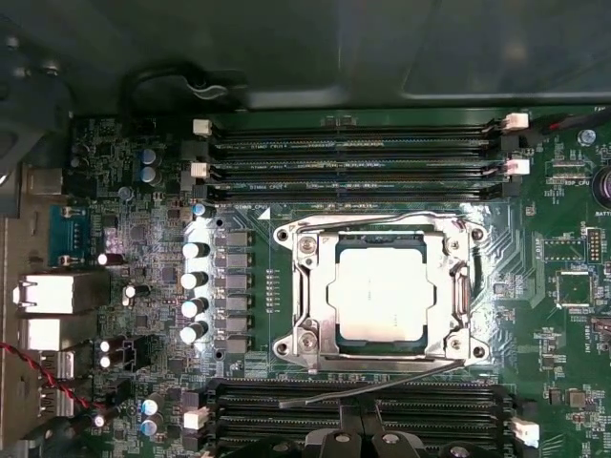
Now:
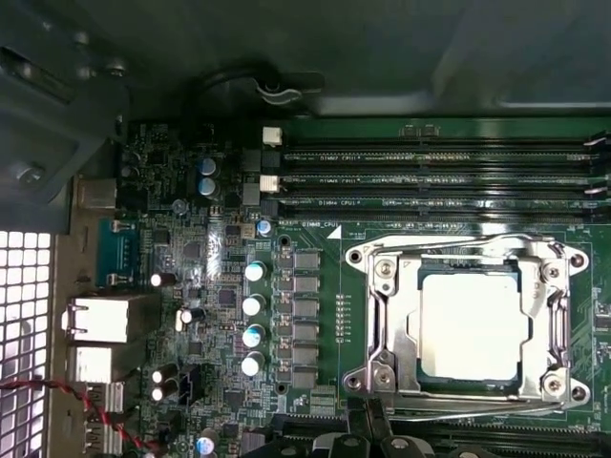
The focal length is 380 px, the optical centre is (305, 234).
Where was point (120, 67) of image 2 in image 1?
[54, 67]
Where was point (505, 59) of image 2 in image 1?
[391, 56]
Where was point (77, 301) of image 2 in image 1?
[28, 278]
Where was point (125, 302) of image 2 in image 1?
[70, 278]
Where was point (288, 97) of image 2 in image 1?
[216, 93]
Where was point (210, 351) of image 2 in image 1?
[155, 323]
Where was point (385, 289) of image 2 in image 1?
[308, 263]
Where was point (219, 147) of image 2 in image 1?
[160, 139]
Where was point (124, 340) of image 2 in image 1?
[70, 311]
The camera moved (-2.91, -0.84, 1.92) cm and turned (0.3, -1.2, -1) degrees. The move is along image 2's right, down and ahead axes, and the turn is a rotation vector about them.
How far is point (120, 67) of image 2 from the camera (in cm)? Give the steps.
In image 1: (54, 67)
Lens distortion: small
Without the rotation = (54, 67) rotated by (-0.3, 1.2, 1) degrees = (69, 67)
Disparity in x = 69 − 120 = -51 px
Pixels from centre = 69 − 305 = -236 px
Depth = (focal length × move right − pixels from centre × move ahead) / disparity = (380 × (-2.91) − (-236) × 1.92) / (-51) = (-1105.8 − (-453.12)) / (-51) = -652.68 / (-51) = 12.8 cm
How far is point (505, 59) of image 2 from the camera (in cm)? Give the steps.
In image 1: (391, 56)
Lens distortion: small
Without the rotation = (391, 56) rotated by (-0.3, 1.2, 1) degrees = (402, 59)
Disparity in x = 402 − 505 = -103 px
Pixels from centre = 402 − 305 = 97 px
Depth = (focal length × move right − pixels from centre × move ahead) / disparity = (380 × (-2.91) − 97 × 1.92) / (-103) = (-1105.8 − 186.24) / (-103) = -1292.04 / (-103) = 12.5 cm
